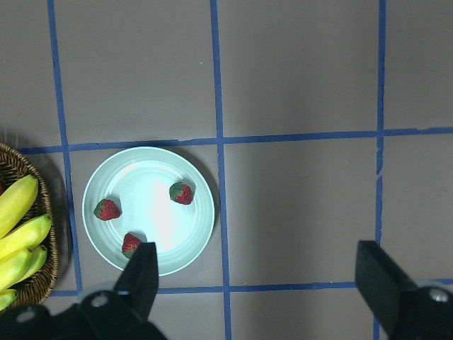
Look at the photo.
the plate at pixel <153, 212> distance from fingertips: 38.0 cm.
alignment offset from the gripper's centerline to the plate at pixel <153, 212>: Left by 14.2 cm, down by 10.1 cm.
